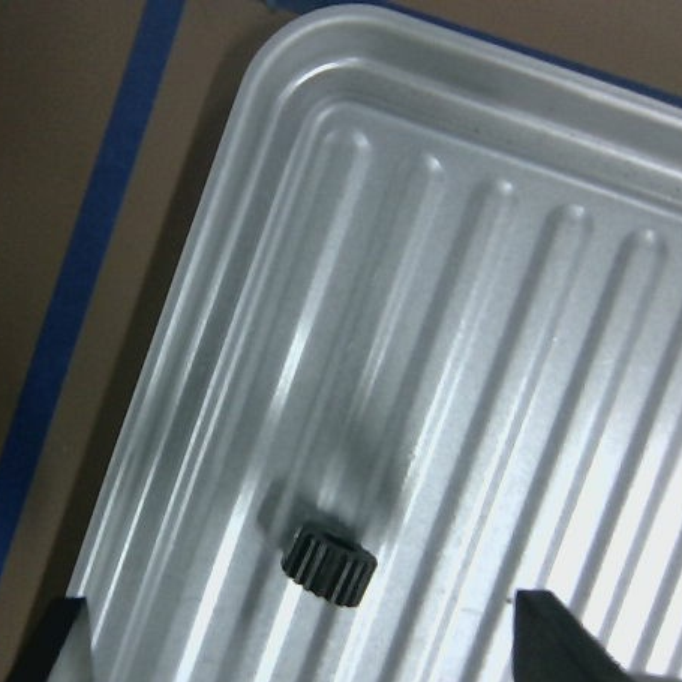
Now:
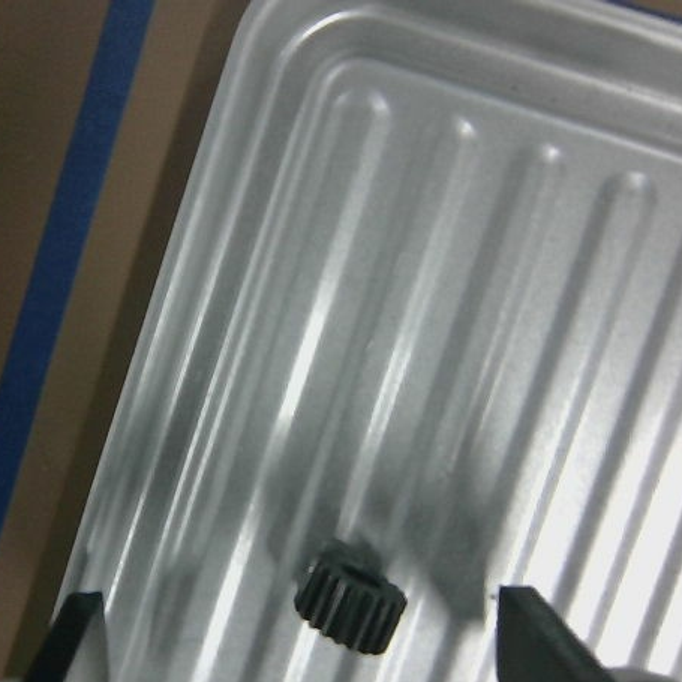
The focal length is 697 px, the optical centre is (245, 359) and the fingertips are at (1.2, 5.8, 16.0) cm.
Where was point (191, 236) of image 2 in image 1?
[200, 249]
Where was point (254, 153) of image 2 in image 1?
[254, 180]
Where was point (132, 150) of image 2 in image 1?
[149, 174]
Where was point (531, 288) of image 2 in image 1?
[487, 300]
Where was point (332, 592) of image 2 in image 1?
[314, 554]
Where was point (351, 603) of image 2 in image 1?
[330, 563]
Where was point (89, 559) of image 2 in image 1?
[104, 528]
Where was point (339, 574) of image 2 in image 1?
[320, 539]
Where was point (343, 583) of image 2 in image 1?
[324, 547]
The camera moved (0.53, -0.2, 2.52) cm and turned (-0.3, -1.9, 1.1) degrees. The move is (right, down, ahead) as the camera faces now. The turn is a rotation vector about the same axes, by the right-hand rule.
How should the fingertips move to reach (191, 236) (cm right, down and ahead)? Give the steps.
Same point in image 1: (200, 249)
Lens distortion: small
Without the rotation = (200, 249) rotated by (0.3, 1.9, -1.1) degrees = (221, 246)
Disparity in x = 221 − 191 = 30 px
Pixels from centre = 221 − 245 = -24 px
Depth = (focal length × move right − pixels from centre × move ahead) ÷ disparity = (697 × 0.53 − (-24) × 2.52) ÷ 30 = (369.41 − (-60.48)) ÷ 30 = 429.89 ÷ 30 = 14.3 cm
Right of the camera = (x − centre x) × depth ÷ focal length = (191 − 245) × 14.3 ÷ 697 = -1.1 cm
Down from the camera = (y − centre y) × depth ÷ focal length = (236 − 359) × 14.3 ÷ 697 = -2.5 cm
From the fingertips = (right, down, depth) − fingertips = (-1.1, -2.5, 14.3) − (1.2, 5.8, 16.0) = (-2.3, -8.3, -1.7) cm
Is that point where the fingertips would close? no
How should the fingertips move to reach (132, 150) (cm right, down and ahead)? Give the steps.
Same point in image 1: (149, 174)
Lens distortion: small
Without the rotation = (149, 174) rotated by (0.3, 1.9, -1.1) degrees = (169, 173)
Disparity in x = 169 − 132 = 37 px
Pixels from centre = 169 − 245 = -76 px
Depth = (focal length × move right − pixels from centre × move ahead) ÷ disparity = (697 × 0.53 − (-76) × 2.52) ÷ 37 = (369.41 − (-191.52)) ÷ 37 = 560.93 ÷ 37 = 15.2 cm
Right of the camera = (x − centre x) × depth ÷ focal length = (132 − 245) × 15.2 ÷ 697 = -2.5 cm
Down from the camera = (y − centre y) × depth ÷ focal length = (150 − 359) × 15.2 ÷ 697 = -4.6 cm
From the fingertips = (right, down, depth) − fingertips = (-2.5, -4.6, 15.2) − (1.2, 5.8, 16.0) = (-3.7, -10.4, -0.8) cm
Is that point where the fingertips would close? no
